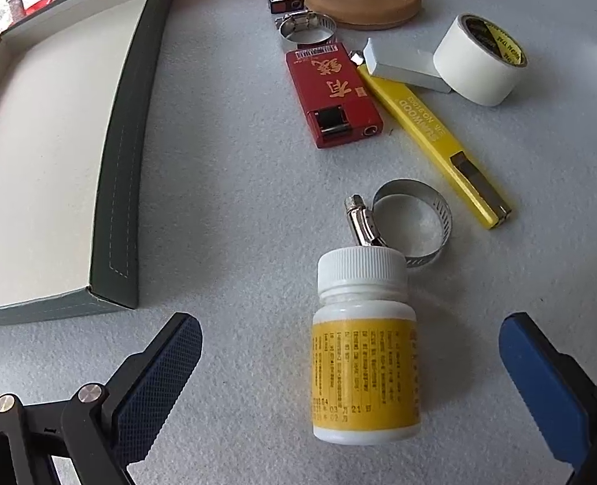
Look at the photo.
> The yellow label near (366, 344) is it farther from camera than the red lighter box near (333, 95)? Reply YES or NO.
NO
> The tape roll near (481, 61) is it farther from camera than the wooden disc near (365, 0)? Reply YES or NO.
NO
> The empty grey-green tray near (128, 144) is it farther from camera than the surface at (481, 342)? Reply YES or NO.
YES
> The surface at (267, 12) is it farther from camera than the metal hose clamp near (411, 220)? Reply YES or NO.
YES
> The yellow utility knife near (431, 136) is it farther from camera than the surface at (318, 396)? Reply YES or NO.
YES
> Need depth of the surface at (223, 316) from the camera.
approx. 14.2 cm
